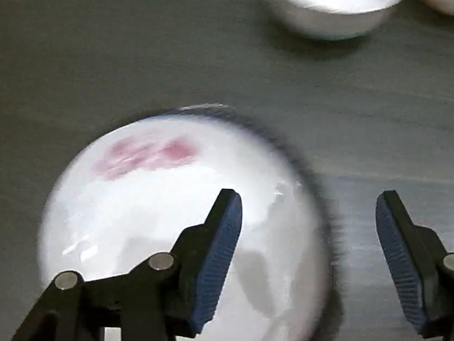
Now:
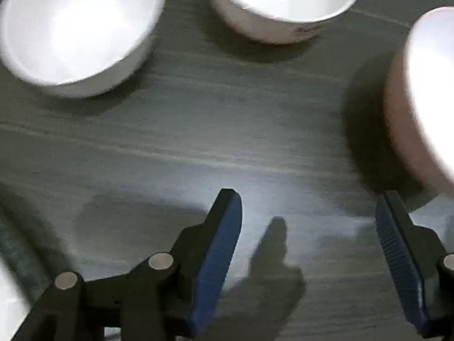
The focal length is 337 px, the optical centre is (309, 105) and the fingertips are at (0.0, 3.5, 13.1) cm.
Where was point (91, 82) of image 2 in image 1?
[345, 20]
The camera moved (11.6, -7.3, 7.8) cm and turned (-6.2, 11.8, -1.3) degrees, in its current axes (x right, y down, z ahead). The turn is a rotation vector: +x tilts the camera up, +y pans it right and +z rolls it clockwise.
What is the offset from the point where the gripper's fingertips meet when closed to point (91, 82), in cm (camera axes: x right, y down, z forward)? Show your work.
In image 1: (345, 20)
Lens distortion: too large to triangulate
Depth ≈ 15.8 cm
Right of the camera ≈ -12.0 cm
Down from the camera ≈ -1.3 cm
Offset = (right, down, depth) - fingertips = (-12.0, -1.3, 15.8) - (0.0, 3.5, 13.1) = (-12.0, -4.8, 2.7) cm
Between the fingers? no
